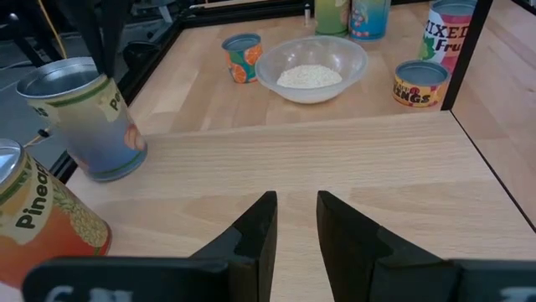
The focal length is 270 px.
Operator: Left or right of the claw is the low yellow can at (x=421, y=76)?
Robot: Right
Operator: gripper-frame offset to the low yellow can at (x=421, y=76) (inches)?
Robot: 7.3 in to the right, then 1.2 in up, then 10.6 in forward
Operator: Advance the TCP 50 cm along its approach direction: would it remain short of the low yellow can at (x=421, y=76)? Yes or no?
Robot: No
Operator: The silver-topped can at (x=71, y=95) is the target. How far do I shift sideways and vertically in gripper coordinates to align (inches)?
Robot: 6.3 in to the left, then 1.1 in up
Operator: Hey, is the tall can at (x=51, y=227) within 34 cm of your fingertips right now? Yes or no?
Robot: Yes
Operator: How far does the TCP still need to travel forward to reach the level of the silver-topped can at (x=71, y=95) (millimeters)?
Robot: Around 106 mm
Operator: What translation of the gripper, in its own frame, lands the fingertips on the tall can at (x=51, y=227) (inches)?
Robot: 6.0 in to the left, then 1.9 in down, then 2.0 in forward
